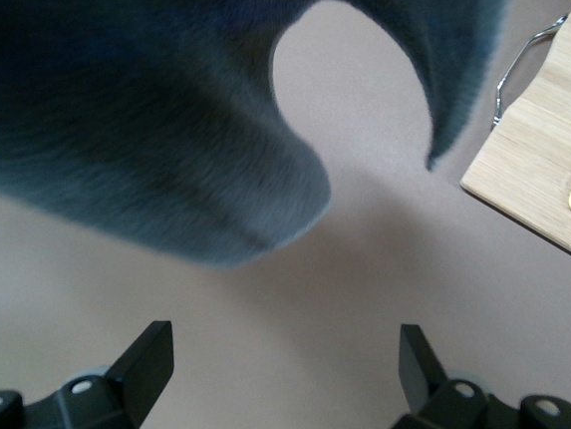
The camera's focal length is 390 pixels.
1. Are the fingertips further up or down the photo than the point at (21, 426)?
Up
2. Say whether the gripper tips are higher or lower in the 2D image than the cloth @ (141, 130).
Lower
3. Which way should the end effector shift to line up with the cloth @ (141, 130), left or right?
Left
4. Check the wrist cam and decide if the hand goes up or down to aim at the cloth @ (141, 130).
Up
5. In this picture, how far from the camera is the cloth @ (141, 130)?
13.7 cm
